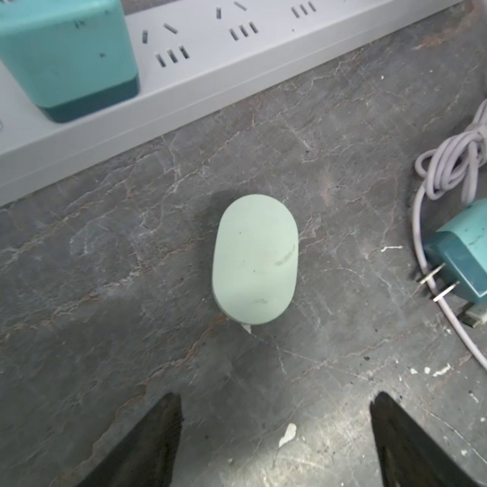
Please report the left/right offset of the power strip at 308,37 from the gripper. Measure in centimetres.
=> right: 2.0 centimetres
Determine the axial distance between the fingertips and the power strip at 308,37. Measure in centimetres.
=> 13.4 centimetres
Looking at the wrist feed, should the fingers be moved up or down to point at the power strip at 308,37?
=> up
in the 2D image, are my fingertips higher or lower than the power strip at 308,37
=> lower
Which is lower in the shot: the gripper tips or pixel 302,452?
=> pixel 302,452
